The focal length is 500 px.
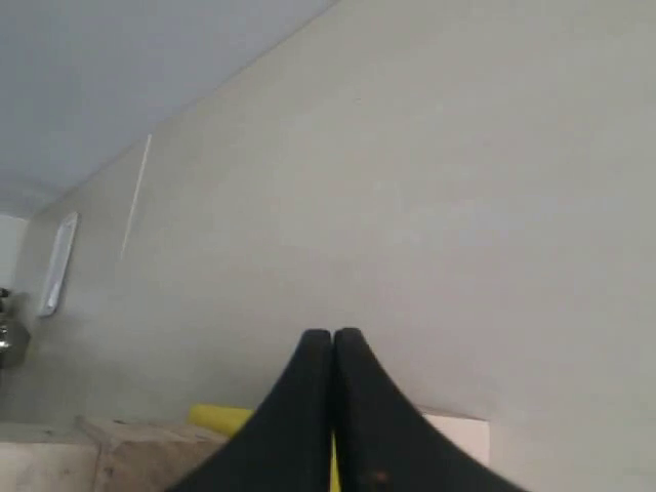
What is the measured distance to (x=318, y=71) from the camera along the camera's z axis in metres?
0.500

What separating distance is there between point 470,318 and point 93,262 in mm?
836

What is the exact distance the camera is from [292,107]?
521mm

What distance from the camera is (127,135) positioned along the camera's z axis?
858 mm

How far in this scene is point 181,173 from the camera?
2.357 ft

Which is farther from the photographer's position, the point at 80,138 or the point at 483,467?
the point at 80,138

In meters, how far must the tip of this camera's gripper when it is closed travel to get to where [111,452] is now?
0.091

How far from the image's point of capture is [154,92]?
27.56 inches

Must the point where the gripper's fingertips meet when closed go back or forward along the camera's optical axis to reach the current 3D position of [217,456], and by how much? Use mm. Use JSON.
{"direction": "back", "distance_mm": 51}

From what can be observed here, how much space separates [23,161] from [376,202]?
0.938 metres

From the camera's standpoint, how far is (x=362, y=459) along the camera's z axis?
0.068 meters

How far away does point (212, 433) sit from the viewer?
0.204 meters

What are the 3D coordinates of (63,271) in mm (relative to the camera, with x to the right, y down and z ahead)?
(-577, 101, 1115)

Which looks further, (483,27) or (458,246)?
(483,27)

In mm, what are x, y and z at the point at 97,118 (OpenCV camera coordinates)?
(-362, -169, 806)

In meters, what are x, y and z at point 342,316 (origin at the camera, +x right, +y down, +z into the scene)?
(0.012, 0.068, 0.377)

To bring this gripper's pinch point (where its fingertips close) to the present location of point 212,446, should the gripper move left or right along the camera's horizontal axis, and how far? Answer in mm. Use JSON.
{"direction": "left", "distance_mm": 43}

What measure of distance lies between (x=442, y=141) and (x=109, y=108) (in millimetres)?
594

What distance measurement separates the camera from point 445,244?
0.322 metres

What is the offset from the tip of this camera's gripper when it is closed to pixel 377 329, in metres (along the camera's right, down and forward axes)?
(0.033, 0.038, 0.226)

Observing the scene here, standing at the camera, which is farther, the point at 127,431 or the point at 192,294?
the point at 192,294

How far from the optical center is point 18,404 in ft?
3.654

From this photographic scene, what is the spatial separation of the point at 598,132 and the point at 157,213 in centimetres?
62.8

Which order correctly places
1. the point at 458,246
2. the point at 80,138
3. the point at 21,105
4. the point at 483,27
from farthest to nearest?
1. the point at 80,138
2. the point at 21,105
3. the point at 483,27
4. the point at 458,246

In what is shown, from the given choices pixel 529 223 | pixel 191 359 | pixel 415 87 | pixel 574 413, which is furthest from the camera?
pixel 191 359

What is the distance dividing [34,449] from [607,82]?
300 mm

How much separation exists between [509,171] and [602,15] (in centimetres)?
9.7
